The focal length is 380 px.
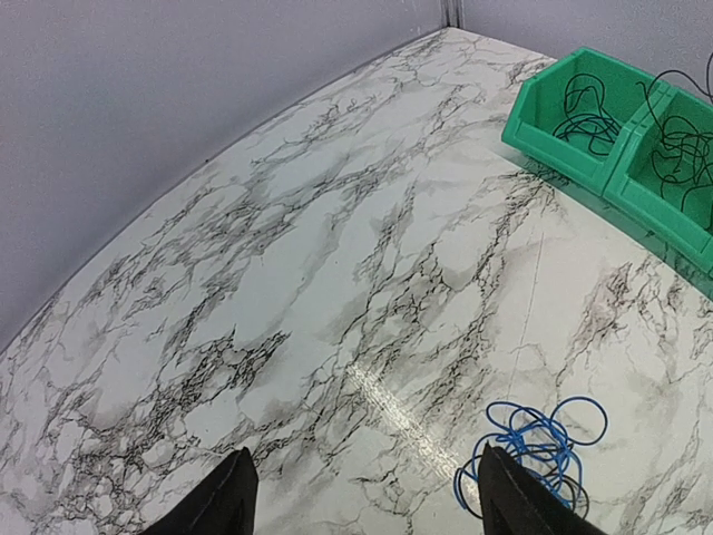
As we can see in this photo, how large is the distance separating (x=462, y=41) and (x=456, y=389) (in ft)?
1.888

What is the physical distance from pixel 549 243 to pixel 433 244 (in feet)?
0.346

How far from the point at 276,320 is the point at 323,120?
297 mm

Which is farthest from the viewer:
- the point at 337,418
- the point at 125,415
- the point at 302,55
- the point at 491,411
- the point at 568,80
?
the point at 302,55

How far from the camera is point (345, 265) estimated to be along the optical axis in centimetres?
34.0

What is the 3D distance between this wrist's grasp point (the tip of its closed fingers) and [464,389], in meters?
0.181

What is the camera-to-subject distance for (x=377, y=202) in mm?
375

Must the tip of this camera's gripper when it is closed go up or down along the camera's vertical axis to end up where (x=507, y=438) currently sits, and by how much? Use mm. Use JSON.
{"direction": "down", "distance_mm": 59}

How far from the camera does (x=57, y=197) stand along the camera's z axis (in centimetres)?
39.3

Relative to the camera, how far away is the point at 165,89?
0.417 m

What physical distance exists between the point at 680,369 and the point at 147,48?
656 millimetres

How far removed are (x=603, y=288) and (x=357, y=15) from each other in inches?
21.53

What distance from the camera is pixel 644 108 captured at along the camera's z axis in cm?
26.5

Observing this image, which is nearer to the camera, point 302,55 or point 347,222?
point 347,222

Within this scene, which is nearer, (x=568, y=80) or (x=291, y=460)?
(x=291, y=460)

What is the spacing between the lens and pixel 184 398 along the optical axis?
0.986 ft

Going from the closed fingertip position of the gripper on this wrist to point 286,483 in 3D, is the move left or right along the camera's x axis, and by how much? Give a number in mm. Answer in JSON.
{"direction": "left", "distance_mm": 57}

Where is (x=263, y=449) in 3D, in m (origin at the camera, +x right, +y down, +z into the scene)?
(-0.077, 0.134, 0.263)

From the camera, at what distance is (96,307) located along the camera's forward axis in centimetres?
39.4

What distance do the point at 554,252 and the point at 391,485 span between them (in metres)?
0.230

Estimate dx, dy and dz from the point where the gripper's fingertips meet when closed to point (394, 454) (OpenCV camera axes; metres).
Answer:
(0.021, 0.072, 0.150)

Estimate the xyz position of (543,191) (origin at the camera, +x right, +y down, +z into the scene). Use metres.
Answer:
(0.177, -0.083, 0.337)

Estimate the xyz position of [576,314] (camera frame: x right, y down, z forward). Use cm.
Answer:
(16.9, 3.1, 26.5)

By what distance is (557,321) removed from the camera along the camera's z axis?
26.7 cm

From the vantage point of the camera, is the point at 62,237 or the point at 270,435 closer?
the point at 270,435

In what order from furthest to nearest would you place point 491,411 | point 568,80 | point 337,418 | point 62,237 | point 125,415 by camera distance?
1. point 62,237
2. point 568,80
3. point 125,415
4. point 337,418
5. point 491,411

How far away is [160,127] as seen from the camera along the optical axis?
17.55 inches
